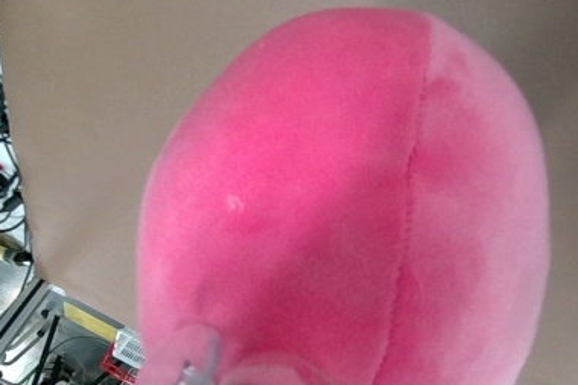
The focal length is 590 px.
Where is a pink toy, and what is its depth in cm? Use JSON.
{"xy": [344, 224], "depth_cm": 15.2}
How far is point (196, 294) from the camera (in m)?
0.156
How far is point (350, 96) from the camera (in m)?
0.159
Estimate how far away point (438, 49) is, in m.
0.166
